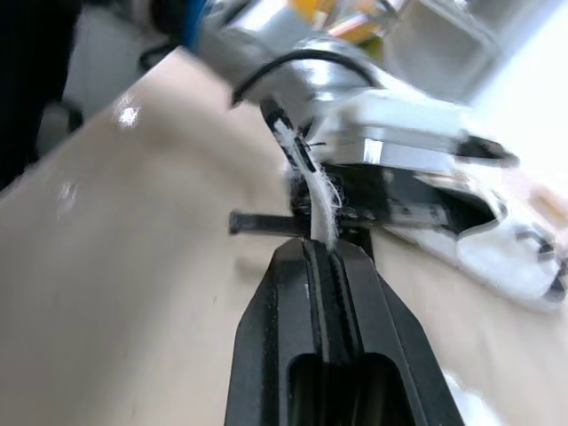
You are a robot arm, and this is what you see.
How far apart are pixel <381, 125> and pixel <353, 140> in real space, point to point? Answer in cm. Around 1.3 cm, point to point.
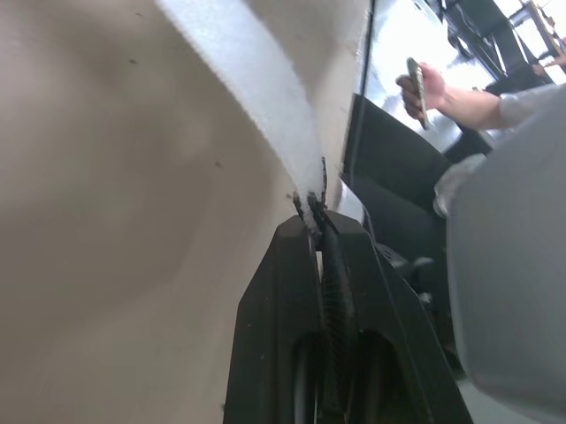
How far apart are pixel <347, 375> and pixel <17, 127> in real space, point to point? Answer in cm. Around 9.4 cm, point to point.
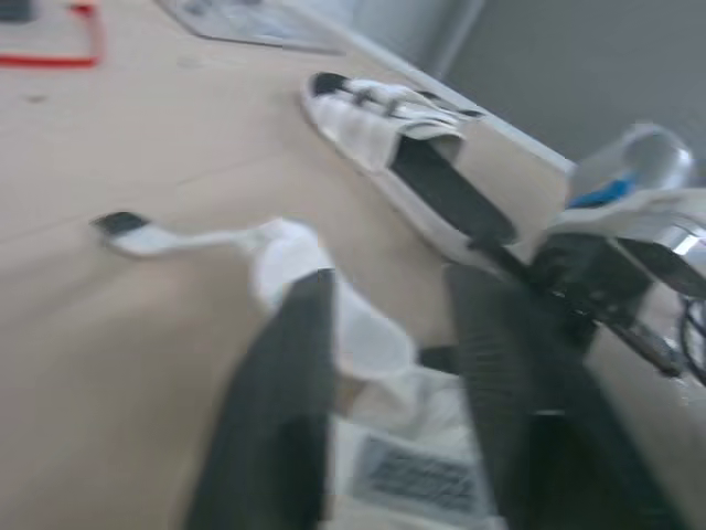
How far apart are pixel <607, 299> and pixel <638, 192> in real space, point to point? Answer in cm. Around 5.5 cm, point to point.
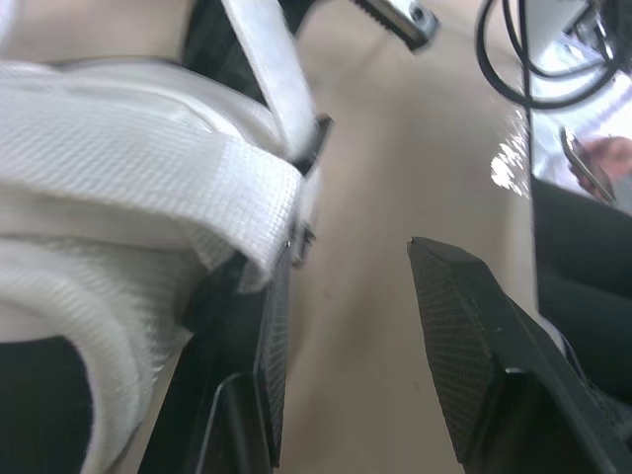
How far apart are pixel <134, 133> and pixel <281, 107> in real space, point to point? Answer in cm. Around 3.4 cm, point to point.
